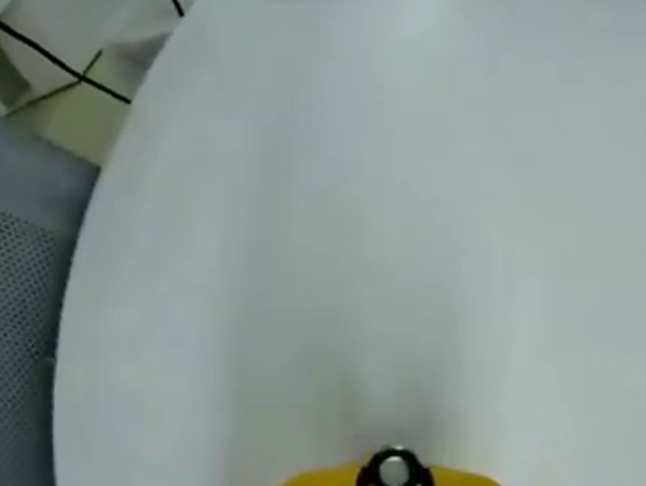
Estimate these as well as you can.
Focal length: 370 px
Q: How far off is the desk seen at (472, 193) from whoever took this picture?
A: around 14.6 cm
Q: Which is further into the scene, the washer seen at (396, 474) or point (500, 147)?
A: point (500, 147)
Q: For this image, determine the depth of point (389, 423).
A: around 11.4 cm
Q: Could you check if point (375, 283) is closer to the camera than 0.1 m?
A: no
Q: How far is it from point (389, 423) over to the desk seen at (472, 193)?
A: around 9.6 cm
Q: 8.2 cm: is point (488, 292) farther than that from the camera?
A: yes
